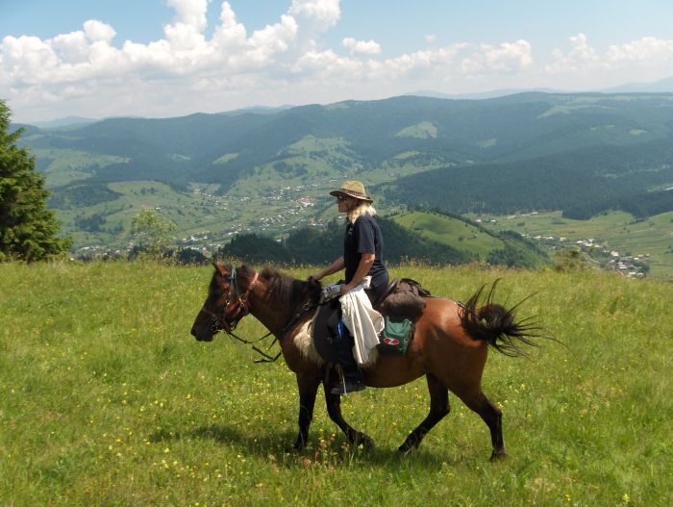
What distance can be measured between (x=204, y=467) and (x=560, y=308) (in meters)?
11.5

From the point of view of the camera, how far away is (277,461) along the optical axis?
6438 mm

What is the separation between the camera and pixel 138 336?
10.8 m

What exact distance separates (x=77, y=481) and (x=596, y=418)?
7.69 meters

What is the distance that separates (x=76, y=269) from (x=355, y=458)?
47.3ft

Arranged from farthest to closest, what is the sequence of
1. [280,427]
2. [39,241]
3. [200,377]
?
[39,241] > [200,377] > [280,427]

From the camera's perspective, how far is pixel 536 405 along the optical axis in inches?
315

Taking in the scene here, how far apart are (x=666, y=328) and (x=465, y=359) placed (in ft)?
30.4

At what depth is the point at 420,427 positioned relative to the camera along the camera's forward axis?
669 cm

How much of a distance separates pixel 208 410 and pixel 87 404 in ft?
6.68

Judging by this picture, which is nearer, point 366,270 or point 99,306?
point 366,270

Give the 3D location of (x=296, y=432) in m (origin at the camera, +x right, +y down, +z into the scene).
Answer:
(-0.66, 2.98, 7.51)

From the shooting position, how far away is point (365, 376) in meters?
6.55

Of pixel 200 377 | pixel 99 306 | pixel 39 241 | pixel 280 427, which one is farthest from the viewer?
pixel 39 241

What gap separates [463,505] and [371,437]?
2188 millimetres

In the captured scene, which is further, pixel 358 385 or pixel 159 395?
pixel 159 395

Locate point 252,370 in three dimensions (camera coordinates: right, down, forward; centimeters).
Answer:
(-187, 260, 1000)

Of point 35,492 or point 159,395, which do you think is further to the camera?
point 159,395

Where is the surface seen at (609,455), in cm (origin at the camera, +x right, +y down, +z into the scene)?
(387, 287, 641)

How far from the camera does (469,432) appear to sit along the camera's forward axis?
23.3ft

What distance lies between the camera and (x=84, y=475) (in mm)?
5750

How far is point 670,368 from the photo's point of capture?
9398 millimetres

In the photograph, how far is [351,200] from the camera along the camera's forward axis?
20.9 feet
